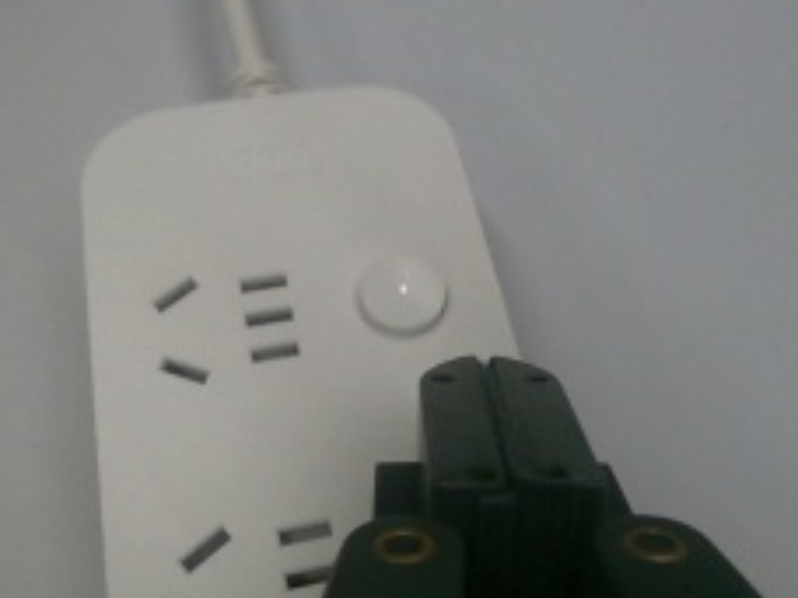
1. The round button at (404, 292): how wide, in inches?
Edge to edge, the round button at (404, 292) spans 0.6 inches.
